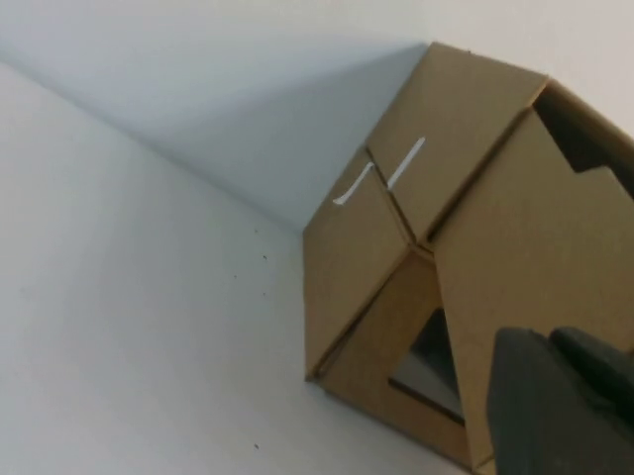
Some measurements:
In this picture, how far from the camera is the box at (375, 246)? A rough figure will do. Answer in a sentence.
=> It's about 20 inches away.
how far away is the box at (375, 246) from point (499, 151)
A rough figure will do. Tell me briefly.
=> Estimated: 5 inches.
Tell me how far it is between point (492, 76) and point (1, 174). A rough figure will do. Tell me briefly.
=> Approximately 16 inches.
